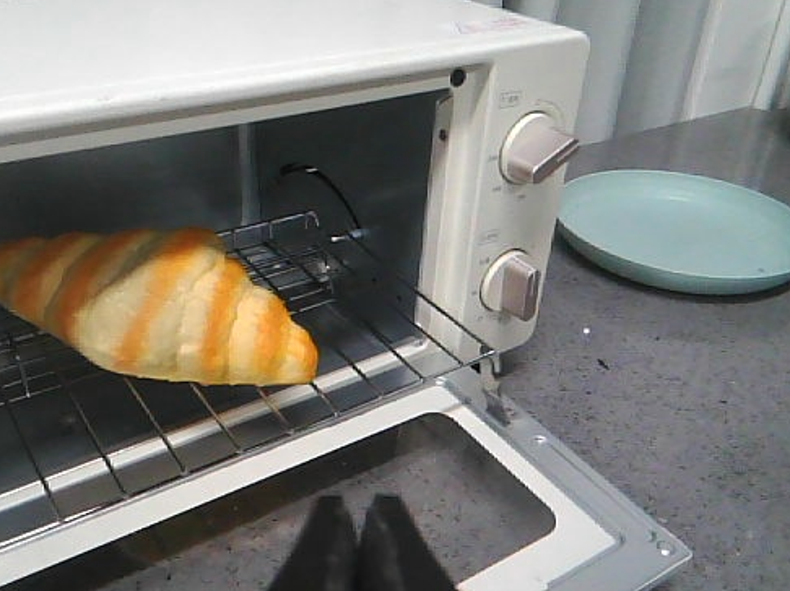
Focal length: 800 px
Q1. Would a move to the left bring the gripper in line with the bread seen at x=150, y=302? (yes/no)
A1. Yes

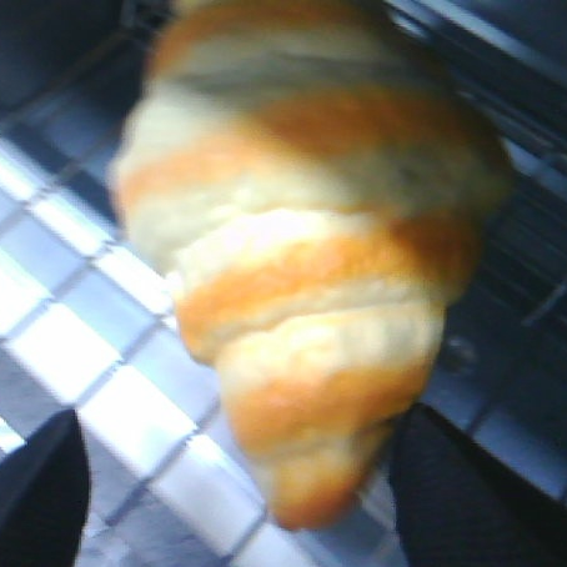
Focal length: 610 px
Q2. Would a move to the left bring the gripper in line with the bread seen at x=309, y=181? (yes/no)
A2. No

